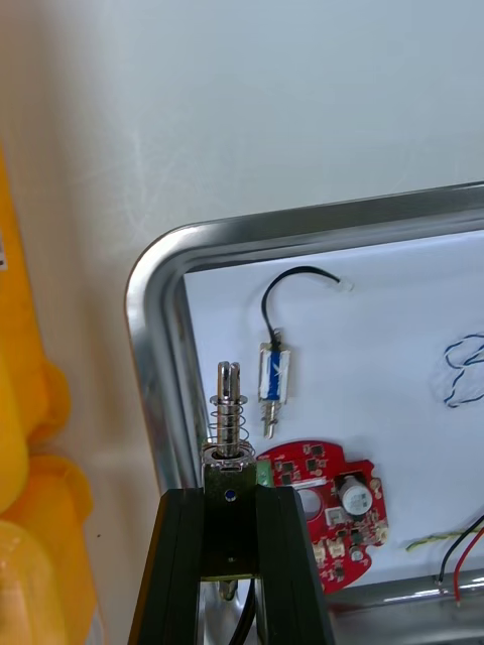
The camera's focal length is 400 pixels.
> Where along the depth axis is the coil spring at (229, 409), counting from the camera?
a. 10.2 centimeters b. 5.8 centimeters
a
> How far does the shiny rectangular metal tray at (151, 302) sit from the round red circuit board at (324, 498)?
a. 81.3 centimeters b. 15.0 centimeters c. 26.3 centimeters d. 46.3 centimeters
b
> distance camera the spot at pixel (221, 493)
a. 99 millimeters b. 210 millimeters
a
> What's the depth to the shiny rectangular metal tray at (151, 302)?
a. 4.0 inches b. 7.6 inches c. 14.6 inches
b
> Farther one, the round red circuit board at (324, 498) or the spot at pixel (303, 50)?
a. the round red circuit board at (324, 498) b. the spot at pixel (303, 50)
a
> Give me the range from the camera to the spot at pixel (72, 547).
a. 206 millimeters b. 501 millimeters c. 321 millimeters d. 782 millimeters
a
